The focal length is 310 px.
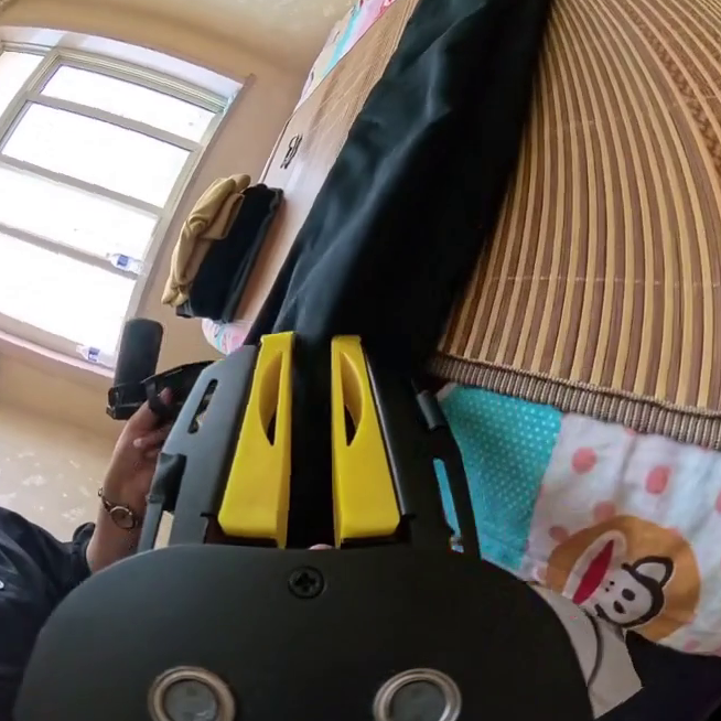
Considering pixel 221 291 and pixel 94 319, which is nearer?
pixel 221 291

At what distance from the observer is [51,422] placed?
100.4cm

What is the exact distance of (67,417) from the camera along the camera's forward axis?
3.564ft

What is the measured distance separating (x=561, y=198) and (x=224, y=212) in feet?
2.048

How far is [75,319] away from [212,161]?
3.710ft

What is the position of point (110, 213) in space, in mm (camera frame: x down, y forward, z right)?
(-800, 1192, -1323)

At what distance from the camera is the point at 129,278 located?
1277 mm

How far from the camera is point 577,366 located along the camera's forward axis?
0.354 ft

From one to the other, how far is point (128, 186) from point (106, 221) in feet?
0.766

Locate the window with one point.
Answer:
(63, 213)

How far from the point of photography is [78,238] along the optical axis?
1.117 meters

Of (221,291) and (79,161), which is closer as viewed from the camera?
(221,291)

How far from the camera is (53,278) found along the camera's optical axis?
107.3 centimetres

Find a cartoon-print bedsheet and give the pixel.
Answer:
[647,522]

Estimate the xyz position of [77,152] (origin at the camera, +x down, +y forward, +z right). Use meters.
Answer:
(-1.182, 1.003, -1.543)

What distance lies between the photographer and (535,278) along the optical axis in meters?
0.132

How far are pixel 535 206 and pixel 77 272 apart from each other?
1907 mm

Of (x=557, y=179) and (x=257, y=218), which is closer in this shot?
(x=557, y=179)

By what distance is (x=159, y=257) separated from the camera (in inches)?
49.00
